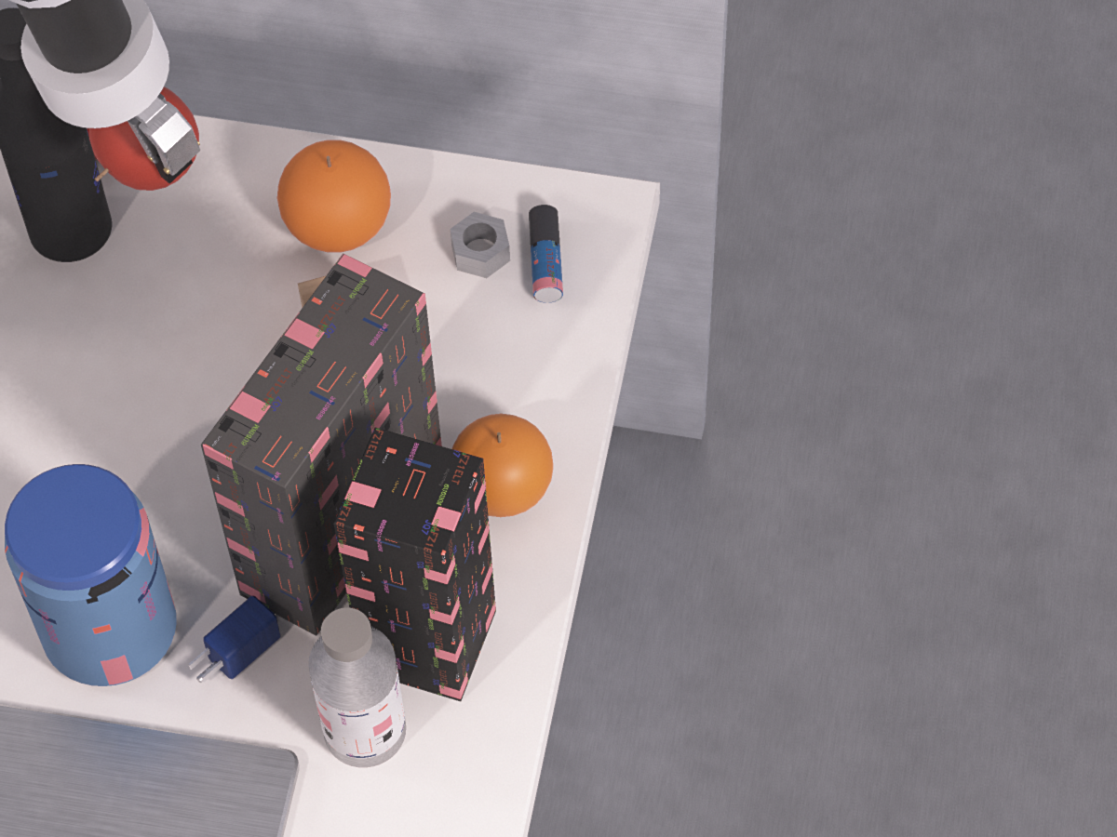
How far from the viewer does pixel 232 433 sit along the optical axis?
1.675m

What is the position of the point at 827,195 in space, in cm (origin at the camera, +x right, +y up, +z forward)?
(28.7, 23.9, 298.5)

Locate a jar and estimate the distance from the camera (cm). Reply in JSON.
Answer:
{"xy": [90, 575], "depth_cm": 168.9}

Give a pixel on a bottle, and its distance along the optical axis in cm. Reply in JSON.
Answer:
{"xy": [356, 690], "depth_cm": 169.1}

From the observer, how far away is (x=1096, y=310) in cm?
290.6

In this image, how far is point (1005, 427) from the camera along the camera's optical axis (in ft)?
9.307

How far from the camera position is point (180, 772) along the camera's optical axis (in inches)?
69.73

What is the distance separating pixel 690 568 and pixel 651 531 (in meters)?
0.057

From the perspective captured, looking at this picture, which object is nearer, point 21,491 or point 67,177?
point 21,491

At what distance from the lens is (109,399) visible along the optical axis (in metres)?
1.925

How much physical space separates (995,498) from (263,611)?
117.6 centimetres

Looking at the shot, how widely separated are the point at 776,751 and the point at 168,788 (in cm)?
100.8

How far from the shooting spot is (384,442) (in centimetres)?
166.6

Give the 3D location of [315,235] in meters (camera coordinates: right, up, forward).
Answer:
(-0.169, 0.127, 1.939)

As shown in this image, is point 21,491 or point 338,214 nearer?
point 21,491

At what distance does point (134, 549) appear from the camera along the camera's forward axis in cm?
170.8

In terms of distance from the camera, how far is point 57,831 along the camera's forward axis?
68.99 inches

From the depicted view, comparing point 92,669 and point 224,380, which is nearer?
point 92,669

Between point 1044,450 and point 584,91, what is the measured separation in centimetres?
72.5
